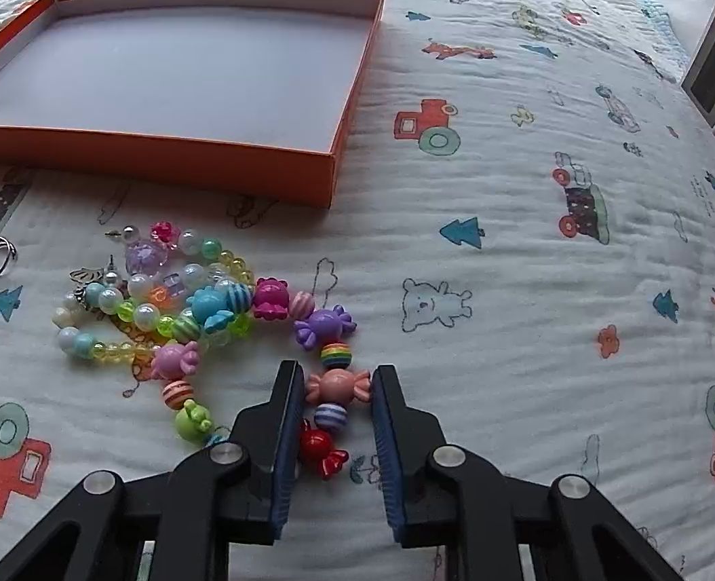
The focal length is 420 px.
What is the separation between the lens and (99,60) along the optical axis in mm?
209

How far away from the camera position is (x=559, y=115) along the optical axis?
0.707 ft

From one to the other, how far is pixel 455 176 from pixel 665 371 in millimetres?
130

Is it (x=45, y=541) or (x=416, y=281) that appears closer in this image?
(x=45, y=541)

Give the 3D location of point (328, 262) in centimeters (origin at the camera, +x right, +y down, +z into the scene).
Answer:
(-1.1, -1.0, 15.3)

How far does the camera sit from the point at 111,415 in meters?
0.116

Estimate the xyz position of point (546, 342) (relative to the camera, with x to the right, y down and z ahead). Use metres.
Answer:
(0.071, 0.020, 0.144)

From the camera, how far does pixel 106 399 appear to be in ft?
0.389

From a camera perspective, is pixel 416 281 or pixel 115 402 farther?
pixel 416 281

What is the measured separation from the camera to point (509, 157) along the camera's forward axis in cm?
19.0

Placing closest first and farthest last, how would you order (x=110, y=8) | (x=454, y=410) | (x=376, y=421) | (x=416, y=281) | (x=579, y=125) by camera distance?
(x=376, y=421)
(x=454, y=410)
(x=416, y=281)
(x=579, y=125)
(x=110, y=8)

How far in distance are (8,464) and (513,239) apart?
0.712 ft

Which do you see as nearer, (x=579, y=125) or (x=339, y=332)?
(x=339, y=332)

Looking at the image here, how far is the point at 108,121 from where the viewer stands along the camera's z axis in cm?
17.9

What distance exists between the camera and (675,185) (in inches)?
7.89

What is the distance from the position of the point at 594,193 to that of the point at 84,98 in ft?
0.956

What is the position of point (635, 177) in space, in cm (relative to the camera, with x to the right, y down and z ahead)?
(16.3, -6.2, 19.7)

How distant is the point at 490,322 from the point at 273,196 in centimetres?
9.7

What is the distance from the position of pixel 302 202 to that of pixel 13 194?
0.501 ft

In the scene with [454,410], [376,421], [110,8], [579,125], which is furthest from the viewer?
[110,8]

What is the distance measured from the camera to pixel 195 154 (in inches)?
5.60

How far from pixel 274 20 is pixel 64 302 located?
226 millimetres

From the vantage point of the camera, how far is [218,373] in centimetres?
12.9
